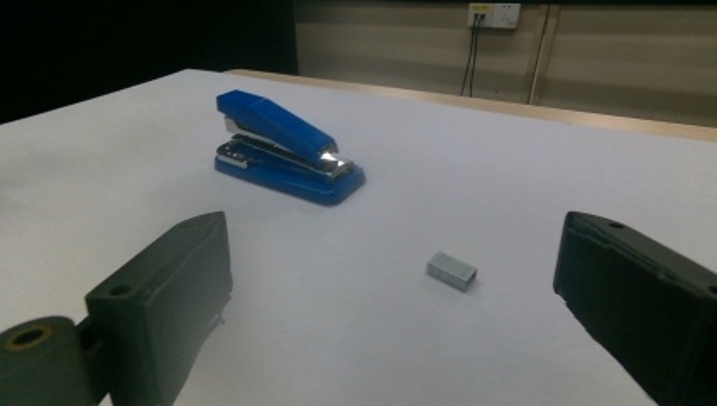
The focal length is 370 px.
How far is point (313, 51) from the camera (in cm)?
167.8
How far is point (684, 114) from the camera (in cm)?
120.7
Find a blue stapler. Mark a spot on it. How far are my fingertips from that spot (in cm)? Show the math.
Where the fingertips would meet: pixel (386, 223), depth: about 11.2 cm
Blue stapler: pixel (278, 154), depth: about 29.0 cm
Forward = object depth - fingertip depth = 29.0 - 11.2 = 17.8 cm
Right of the fingertips: about -7.2 cm
Down from the fingertips: about -4.4 cm
Straight-line distance = sqrt(forward^2 + right^2 + down^2) = sqrt(17.8^2 + (-7.2)^2 + (-4.4)^2) = 19.7 cm
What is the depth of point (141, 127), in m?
0.415
